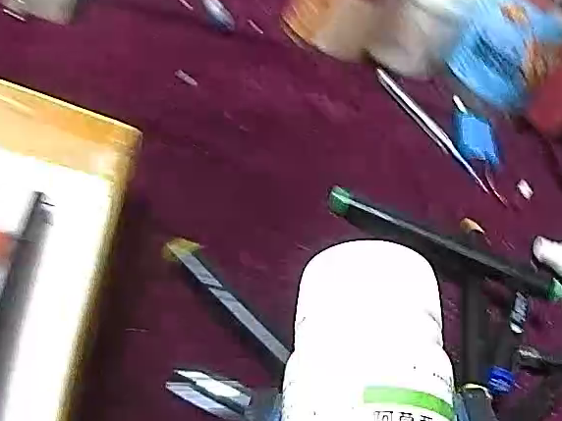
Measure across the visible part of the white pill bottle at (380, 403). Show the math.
Real size ≈ 3.2 cm
Edge pixels: (282, 403), (455, 403)
Size in pixels = 455 - 282 = 173 px
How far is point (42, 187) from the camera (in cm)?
24.7
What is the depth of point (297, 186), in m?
0.359
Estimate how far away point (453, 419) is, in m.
0.108
